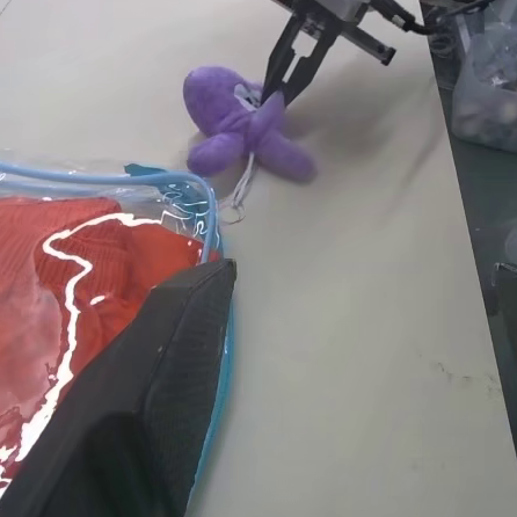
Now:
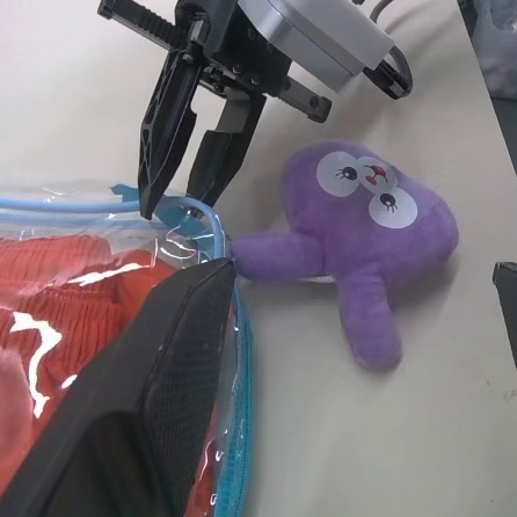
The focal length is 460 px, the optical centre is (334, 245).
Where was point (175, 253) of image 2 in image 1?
[176, 226]
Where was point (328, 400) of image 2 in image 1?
[288, 354]
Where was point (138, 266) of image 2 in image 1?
[147, 229]
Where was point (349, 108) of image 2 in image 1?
[331, 129]
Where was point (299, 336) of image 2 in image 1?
[270, 303]
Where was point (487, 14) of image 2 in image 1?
[470, 67]
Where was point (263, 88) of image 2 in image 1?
moved
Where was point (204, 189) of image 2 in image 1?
moved
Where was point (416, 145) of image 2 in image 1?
[383, 165]
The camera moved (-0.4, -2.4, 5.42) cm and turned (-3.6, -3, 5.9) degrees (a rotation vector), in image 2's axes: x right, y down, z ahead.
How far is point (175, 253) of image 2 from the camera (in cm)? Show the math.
Same point in image 1: (176, 226)
Lens distortion: small
Without the rotation = (176, 226) rotated by (3.6, 3, -5.9) degrees = (199, 212)
Parallax in y = 212 − 253 = -41 px
Pixels from centre = 212 − 245 = -33 px
Depth = (focal length × move down − pixels from centre × move ahead) ÷ parallax = (460 × (-2.4) − (-33) × 5.42) ÷ (-41) = (-1104 − (-178.86)) ÷ (-41) = -925.14 ÷ (-41) = 22.6 cm
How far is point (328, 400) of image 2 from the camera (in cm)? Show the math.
Same point in image 1: (288, 354)
Lens distortion: small
Without the rotation = (288, 354) rotated by (3.6, 3, -5.9) degrees = (322, 326)
Parallax in y = 326 − 400 = -74 px
Pixels from centre = 326 − 245 = 81 px
Depth = (focal length × move down − pixels from centre × move ahead) ÷ parallax = (460 × (-2.4) − 81 × 5.42) ÷ (-74) = (-1104 − 439.02) ÷ (-74) = -1543.02 ÷ (-74) = 20.9 cm
